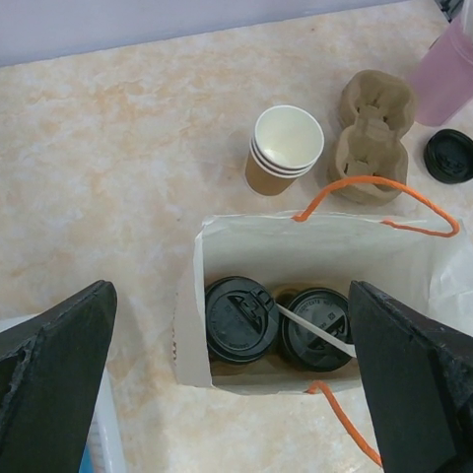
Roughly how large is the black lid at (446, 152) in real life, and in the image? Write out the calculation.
Actual size ≈ 9.1 cm
Edge pixels: (431, 137), (472, 178)
Apparent size = √((472 - 431)² + (178 - 137)²) = 58 px
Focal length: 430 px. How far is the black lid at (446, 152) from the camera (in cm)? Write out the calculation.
Distance from the camera = focal length · actual size / apparent size = 430 · 9.1 / 58 = 67.5 cm
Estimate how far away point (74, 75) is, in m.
0.631
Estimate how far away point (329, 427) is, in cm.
52.5
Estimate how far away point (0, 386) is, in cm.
7.5
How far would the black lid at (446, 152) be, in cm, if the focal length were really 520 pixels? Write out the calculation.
Distance from the camera = focal length · actual size / apparent size = 520 · 9.1 / 58 = 81.6 cm
